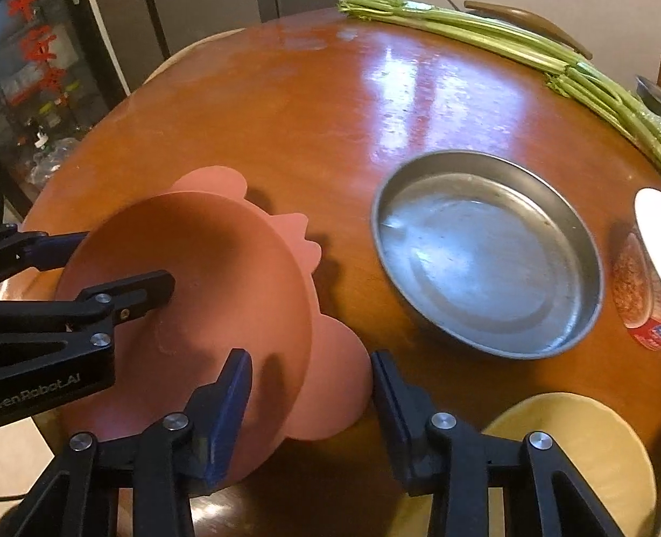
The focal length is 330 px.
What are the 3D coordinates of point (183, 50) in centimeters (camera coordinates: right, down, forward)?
(-25.9, -39.5, 46.0)

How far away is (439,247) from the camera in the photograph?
175 mm

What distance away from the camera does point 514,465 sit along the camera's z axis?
2.58 inches

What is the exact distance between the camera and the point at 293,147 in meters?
0.230

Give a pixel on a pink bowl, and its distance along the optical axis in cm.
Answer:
(212,270), 16.1 cm

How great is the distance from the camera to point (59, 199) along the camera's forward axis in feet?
0.715

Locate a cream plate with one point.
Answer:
(578, 442)

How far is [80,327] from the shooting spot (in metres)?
0.095

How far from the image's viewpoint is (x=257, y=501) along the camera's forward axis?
0.111 meters

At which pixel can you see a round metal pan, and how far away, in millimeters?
[481, 254], 172 millimeters

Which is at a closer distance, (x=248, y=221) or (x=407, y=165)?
(x=248, y=221)

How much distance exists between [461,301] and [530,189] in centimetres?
10.0

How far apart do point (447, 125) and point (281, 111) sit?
14.1 cm

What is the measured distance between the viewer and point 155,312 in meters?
0.150

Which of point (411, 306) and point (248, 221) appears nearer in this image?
point (411, 306)

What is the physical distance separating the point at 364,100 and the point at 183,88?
0.680 feet

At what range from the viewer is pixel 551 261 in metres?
0.168

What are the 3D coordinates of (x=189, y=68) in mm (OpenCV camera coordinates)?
(-179, -262, 345)

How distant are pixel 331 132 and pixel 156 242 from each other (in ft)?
0.496

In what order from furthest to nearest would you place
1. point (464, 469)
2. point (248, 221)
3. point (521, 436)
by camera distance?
point (248, 221)
point (521, 436)
point (464, 469)
